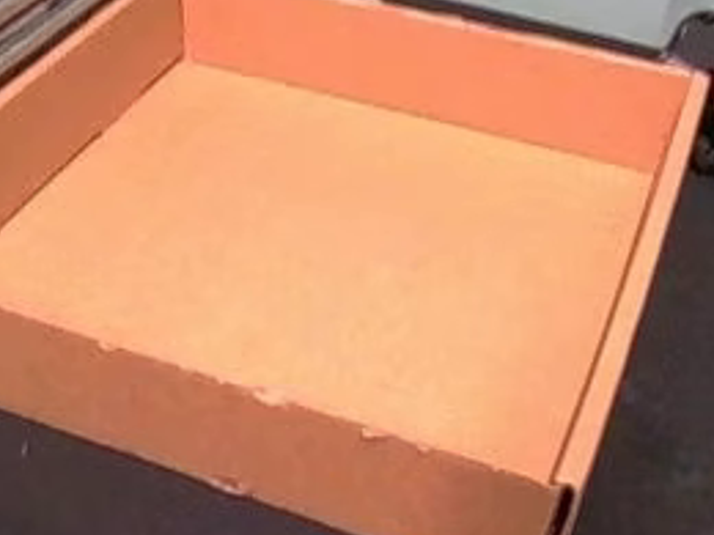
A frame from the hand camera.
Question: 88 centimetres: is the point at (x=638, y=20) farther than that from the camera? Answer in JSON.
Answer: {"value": false}

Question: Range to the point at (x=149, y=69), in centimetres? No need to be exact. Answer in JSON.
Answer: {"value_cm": 42}

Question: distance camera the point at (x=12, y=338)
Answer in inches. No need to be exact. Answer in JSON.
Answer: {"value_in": 10}

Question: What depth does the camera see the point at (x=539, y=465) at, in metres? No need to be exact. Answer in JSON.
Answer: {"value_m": 0.28}

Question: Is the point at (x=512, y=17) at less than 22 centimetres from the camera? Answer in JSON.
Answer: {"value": false}

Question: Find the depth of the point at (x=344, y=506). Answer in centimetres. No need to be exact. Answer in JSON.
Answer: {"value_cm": 25}

